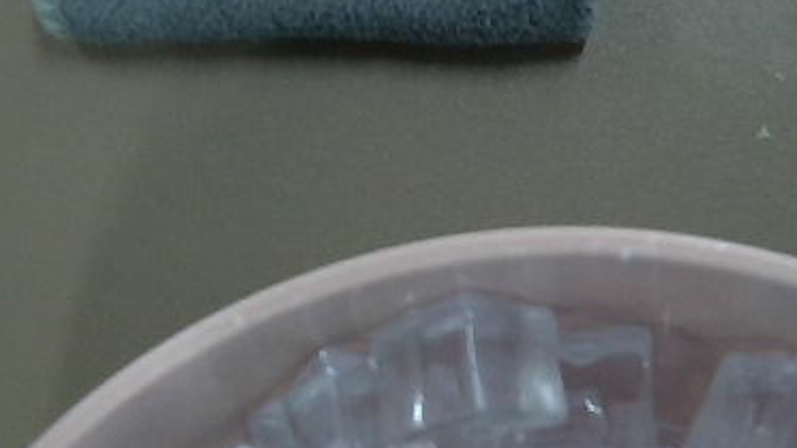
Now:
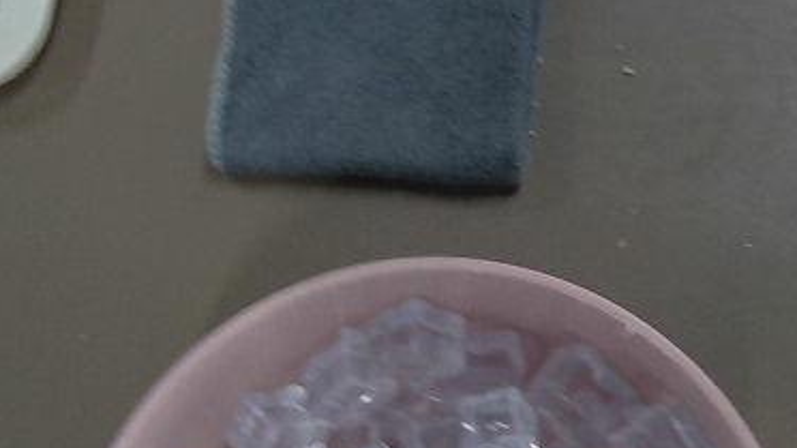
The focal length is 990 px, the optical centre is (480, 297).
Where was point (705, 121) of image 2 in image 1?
out of view
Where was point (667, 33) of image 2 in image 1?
out of view
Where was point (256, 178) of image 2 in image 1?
[126, 52]
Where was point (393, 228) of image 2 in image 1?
[373, 125]
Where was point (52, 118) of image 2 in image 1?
out of view
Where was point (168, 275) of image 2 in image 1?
out of view
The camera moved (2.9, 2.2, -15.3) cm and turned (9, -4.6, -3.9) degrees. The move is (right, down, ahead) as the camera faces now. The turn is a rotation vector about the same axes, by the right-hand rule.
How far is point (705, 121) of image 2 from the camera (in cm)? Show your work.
Match in image 1: out of view, so can't triangulate
Estimated depth ≈ 37.6 cm
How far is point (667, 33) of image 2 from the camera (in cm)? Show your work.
Match in image 1: out of view, so can't triangulate
Estimated depth ≈ 38.3 cm
